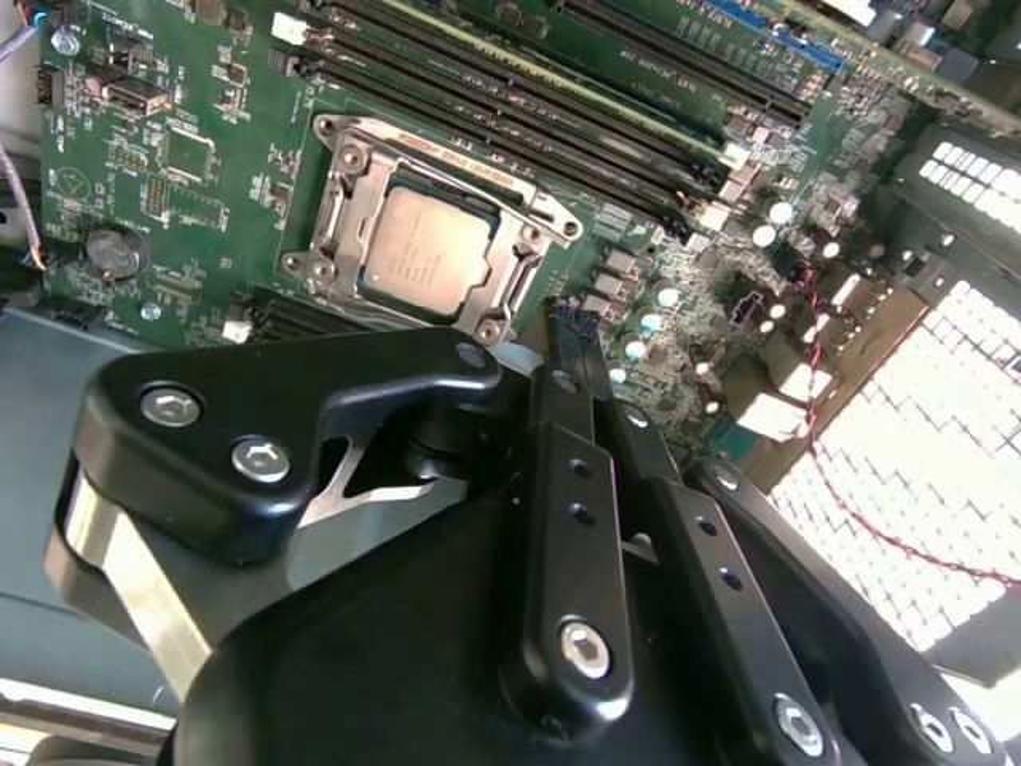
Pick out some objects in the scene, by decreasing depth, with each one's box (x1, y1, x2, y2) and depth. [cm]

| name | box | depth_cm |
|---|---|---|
| silver CPU processor | [282, 115, 584, 345] | 23.3 |
| green motherboard | [40, 0, 1016, 448] | 21.8 |
| black RAM slot | [316, 34, 710, 199] | 21.3 |
| black RAM slot | [554, 0, 810, 126] | 19.7 |

